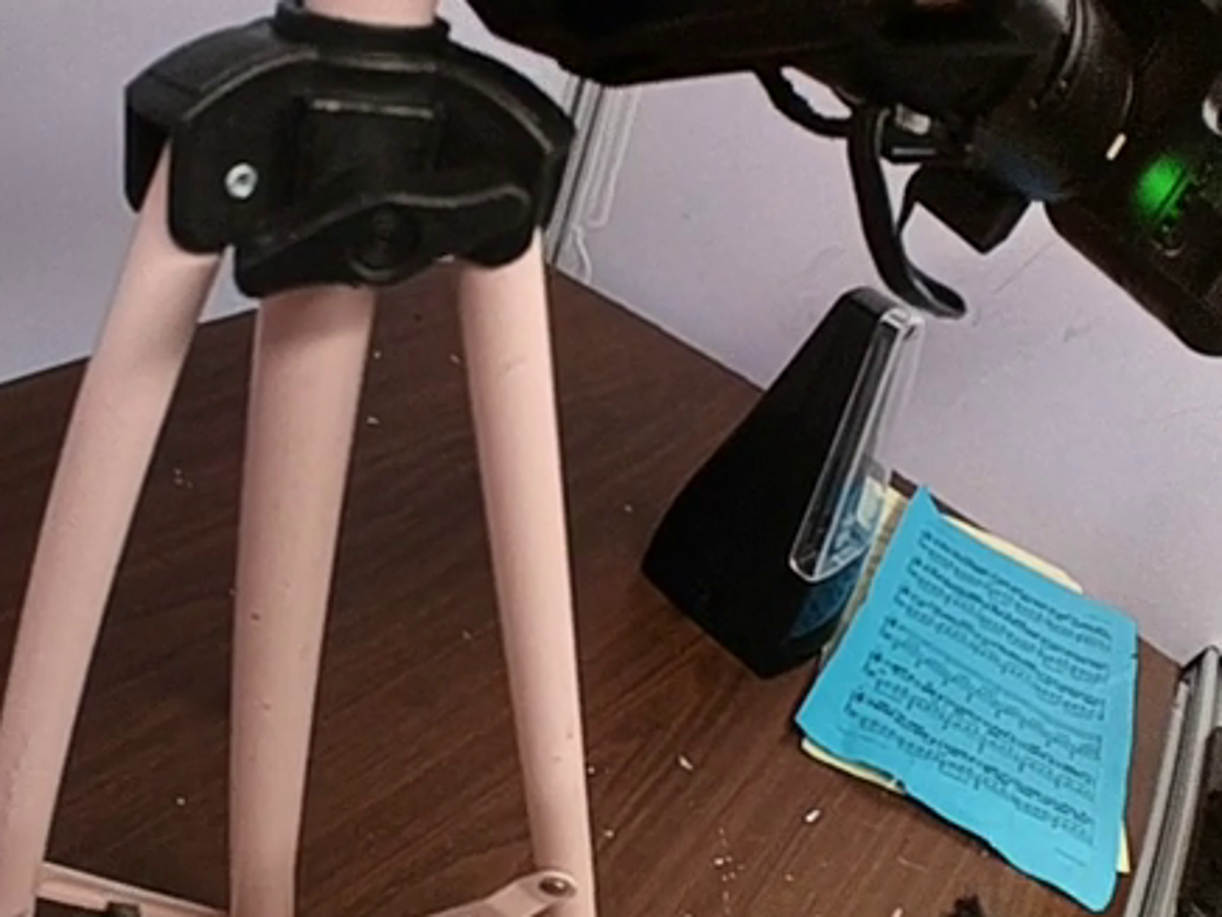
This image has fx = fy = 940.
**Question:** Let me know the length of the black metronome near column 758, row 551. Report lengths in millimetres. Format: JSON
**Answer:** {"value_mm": 178}

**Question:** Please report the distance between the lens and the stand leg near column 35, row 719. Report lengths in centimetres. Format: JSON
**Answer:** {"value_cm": 15}

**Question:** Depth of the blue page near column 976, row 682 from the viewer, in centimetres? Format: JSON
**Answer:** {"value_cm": 53}

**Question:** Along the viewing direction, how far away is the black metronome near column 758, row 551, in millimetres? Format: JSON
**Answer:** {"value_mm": 482}

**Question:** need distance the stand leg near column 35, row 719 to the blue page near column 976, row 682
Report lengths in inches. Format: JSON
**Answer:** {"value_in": 21}

